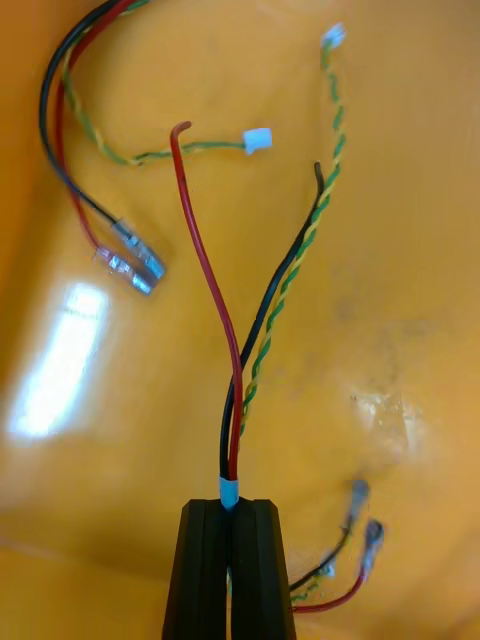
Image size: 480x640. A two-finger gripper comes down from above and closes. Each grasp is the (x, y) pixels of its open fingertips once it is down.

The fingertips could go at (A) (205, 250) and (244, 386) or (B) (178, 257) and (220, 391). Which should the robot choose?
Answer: A

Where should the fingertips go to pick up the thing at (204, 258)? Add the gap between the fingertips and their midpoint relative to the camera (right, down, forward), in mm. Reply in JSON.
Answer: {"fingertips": [[183, 320], [267, 296]], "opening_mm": 29, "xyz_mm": [-2, -4, 133]}

